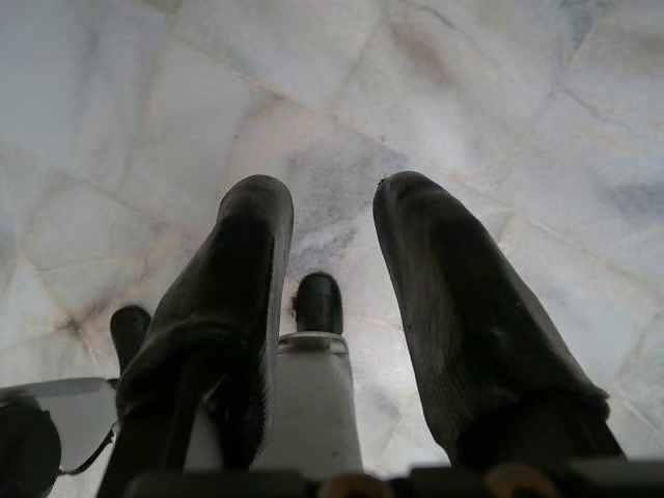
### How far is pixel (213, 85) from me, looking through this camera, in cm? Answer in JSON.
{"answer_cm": 63.8}

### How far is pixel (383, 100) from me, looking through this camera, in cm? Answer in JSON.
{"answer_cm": 63.3}

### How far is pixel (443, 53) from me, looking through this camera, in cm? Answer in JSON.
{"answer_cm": 62.6}

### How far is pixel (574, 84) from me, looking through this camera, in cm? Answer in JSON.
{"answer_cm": 62.8}

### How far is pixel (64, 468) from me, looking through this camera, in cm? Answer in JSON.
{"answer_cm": 37.4}

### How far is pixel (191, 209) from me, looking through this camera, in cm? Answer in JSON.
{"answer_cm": 65.0}

